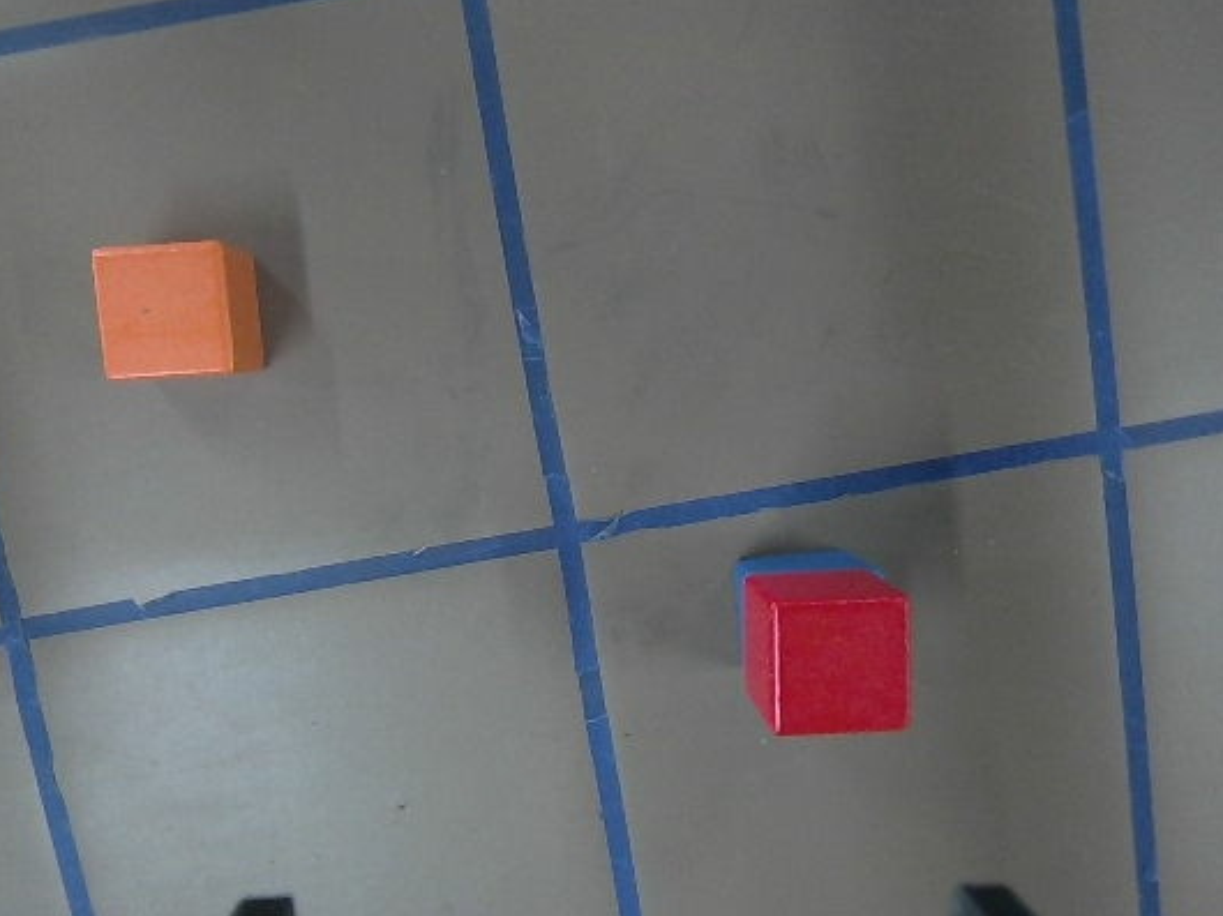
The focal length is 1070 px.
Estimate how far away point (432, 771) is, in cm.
48.2
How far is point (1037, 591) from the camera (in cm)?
47.2
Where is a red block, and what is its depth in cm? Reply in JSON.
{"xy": [827, 637], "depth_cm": 37.6}
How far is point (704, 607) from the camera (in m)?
0.472
